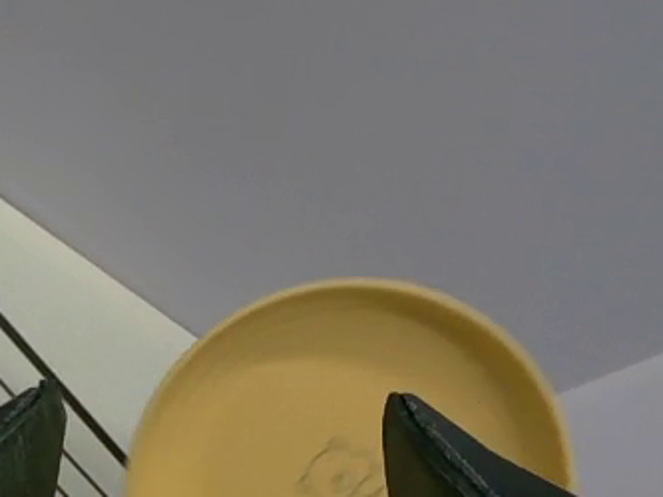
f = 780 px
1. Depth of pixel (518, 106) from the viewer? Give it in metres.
0.726 metres
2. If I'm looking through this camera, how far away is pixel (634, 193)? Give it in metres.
0.807 metres
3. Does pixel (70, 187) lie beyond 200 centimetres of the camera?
No
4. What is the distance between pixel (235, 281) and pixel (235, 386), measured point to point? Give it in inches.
20.9 inches
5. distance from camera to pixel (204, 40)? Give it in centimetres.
66.0 centimetres
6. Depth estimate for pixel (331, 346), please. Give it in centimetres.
34.5 centimetres
